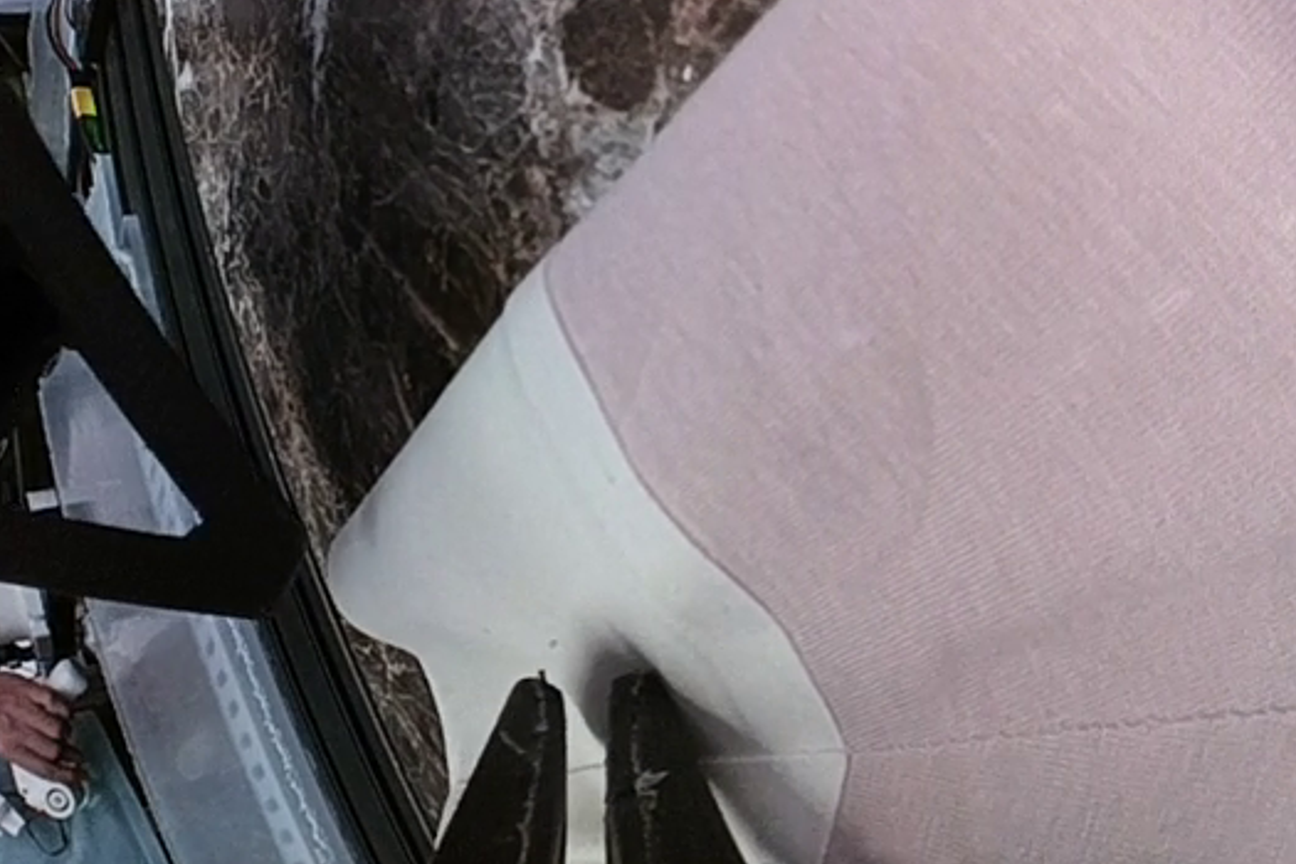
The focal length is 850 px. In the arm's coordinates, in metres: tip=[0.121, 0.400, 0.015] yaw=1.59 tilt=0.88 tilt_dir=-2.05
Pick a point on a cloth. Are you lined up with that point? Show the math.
Cloth: at (981, 329)
Where the gripper would land, going straight down: (601, 743)
Offset right in the image ≈ 0.044 m
Offset up in the image ≈ 0.054 m
Image right, in the arm's axes = (cos(yaw), sin(yaw)) = (cos(1.59), sin(1.59)) = (-0.019, 1.000)
Image up, in the arm's axes = (-sin(yaw), cos(yaw)) = (-1.000, -0.019)
Move = offset right × image right + offset up × image up = 0.044 × (-0.019, 1.000) + 0.054 × (-1.000, -0.019) = (-0.055, 0.043) m
Goal = tip + move = (0.121, 0.400) + (-0.055, 0.043) = (0.066, 0.443) m
Distance to move = √((-0.055)² + 0.043²) = 0.070 m
Lined up (within 0.02 m)? 0.070 ≥ 0.02, so no
